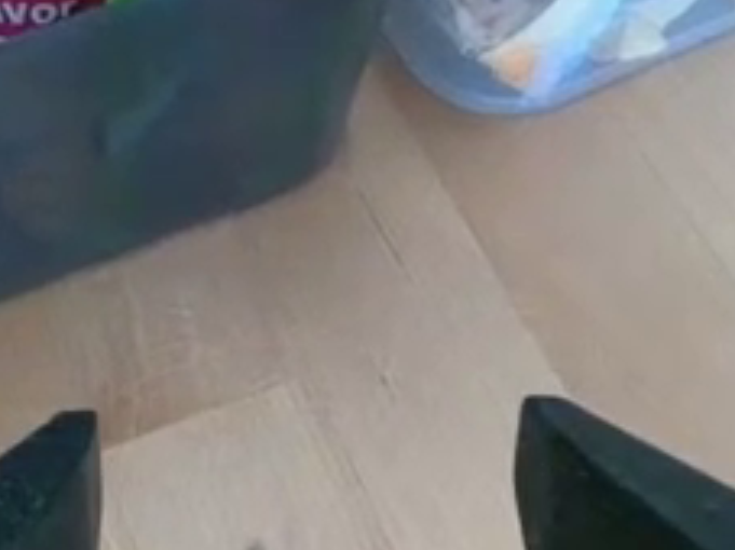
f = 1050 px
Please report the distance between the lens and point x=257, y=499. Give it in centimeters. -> 20.5 centimeters
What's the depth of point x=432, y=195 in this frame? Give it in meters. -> 0.243 meters
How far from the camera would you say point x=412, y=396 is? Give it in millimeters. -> 219 millimeters
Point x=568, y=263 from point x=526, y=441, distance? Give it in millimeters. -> 137 millimeters
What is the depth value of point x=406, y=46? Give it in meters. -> 0.255 meters
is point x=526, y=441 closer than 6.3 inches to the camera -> yes
